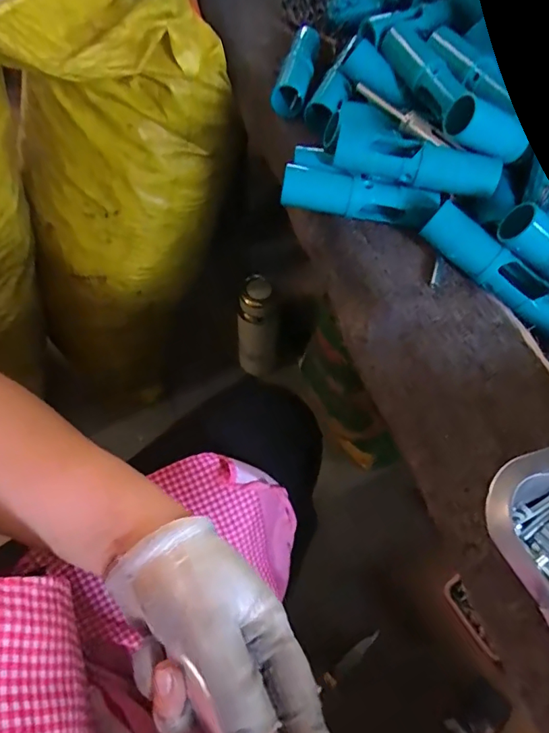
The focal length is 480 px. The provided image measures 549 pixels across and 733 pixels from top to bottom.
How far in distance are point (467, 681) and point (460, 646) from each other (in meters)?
0.044

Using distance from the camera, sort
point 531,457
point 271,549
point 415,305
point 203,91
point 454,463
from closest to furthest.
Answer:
point 531,457
point 454,463
point 415,305
point 271,549
point 203,91

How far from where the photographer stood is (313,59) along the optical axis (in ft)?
1.567

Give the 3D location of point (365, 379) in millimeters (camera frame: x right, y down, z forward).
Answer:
(67, 10, 357)

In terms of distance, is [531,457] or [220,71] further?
[220,71]

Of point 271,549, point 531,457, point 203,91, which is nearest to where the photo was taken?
point 531,457

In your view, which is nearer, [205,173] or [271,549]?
[271,549]

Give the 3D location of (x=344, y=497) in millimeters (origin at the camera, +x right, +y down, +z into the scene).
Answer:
(130, 241, 890)

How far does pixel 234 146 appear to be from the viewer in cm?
60.8

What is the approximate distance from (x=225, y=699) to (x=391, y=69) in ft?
1.531

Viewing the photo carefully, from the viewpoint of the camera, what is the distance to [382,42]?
1.369 feet

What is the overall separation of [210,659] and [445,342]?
0.769 feet

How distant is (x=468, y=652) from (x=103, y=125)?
35.84 inches

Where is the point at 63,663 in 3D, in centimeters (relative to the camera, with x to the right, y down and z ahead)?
(-10.0, 14.1, 22.9)

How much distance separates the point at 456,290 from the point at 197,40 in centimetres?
36.0

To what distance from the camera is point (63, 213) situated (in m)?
0.661

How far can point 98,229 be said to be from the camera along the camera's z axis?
0.665 meters

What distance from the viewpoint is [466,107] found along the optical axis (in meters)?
0.330

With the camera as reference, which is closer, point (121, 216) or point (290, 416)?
point (290, 416)

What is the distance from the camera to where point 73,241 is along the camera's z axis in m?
0.710

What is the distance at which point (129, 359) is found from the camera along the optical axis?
34.84 inches

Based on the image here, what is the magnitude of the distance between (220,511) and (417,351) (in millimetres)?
218

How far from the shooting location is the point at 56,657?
0.740ft
